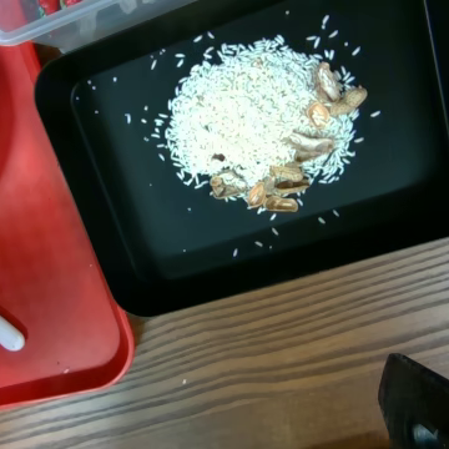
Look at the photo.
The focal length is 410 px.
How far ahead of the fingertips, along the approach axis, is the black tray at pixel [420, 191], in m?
about 0.201 meters

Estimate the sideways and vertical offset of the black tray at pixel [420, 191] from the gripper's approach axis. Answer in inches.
right 6.6 inches, then down 1.1 inches

